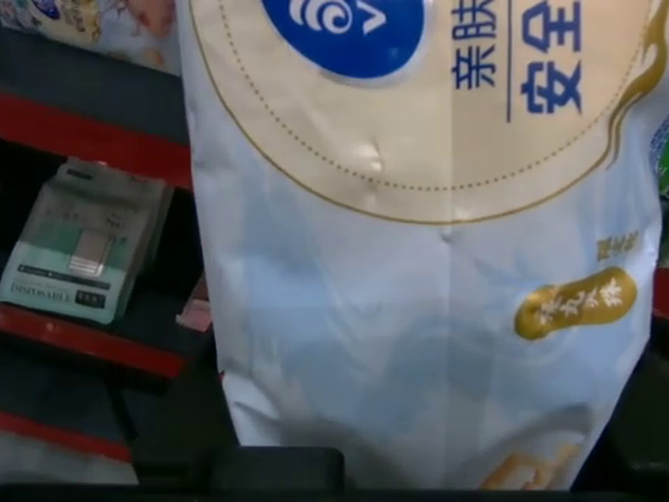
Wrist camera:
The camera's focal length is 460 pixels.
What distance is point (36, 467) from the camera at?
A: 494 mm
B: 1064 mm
B: 1064 mm
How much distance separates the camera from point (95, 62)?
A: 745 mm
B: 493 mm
B: 493 mm
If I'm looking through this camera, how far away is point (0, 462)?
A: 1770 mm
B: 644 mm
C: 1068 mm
C: 1068 mm
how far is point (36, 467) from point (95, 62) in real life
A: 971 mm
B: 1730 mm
A: 971 mm
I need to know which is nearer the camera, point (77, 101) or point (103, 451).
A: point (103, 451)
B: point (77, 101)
B: point (77, 101)
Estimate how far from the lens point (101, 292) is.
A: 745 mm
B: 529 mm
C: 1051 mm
A: 745 mm
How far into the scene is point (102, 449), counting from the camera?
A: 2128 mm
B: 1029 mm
B: 1029 mm
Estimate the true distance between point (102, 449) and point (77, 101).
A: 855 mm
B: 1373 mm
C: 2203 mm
A: 855 mm
